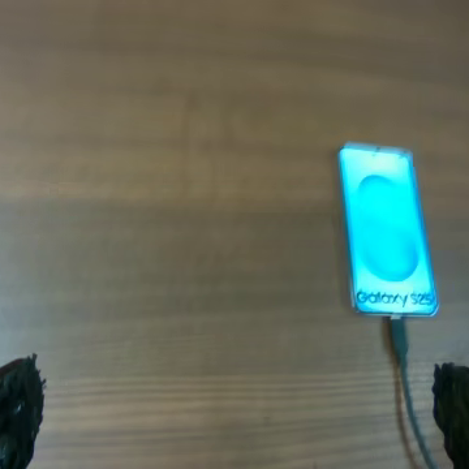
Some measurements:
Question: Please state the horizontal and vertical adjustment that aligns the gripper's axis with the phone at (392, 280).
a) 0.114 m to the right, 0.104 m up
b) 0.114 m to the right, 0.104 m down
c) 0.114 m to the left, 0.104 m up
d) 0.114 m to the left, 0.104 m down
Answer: b) 0.114 m to the right, 0.104 m down

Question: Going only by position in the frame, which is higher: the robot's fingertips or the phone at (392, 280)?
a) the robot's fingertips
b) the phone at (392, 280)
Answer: b) the phone at (392, 280)

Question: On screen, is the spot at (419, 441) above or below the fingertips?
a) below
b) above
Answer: a) below

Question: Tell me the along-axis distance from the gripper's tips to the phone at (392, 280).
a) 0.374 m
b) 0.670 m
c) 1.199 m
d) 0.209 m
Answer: d) 0.209 m

